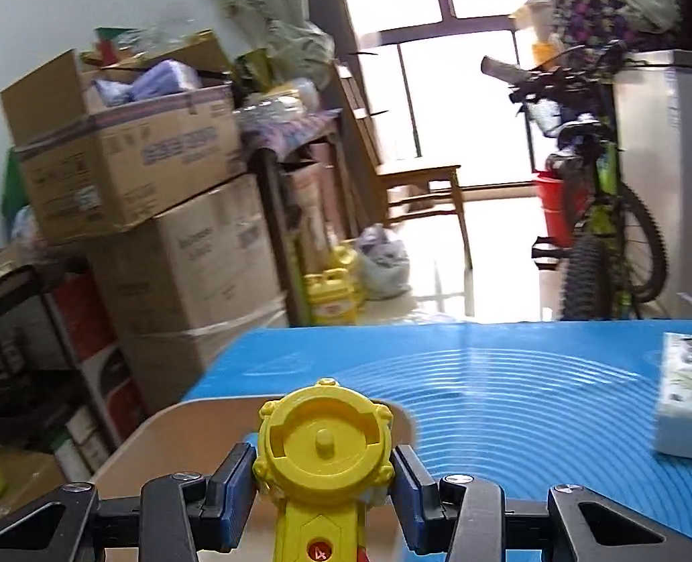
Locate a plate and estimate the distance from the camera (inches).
I can't tell, because I don't see any plate.
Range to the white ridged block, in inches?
I can't answer that: there isn't a white ridged block in the photo.
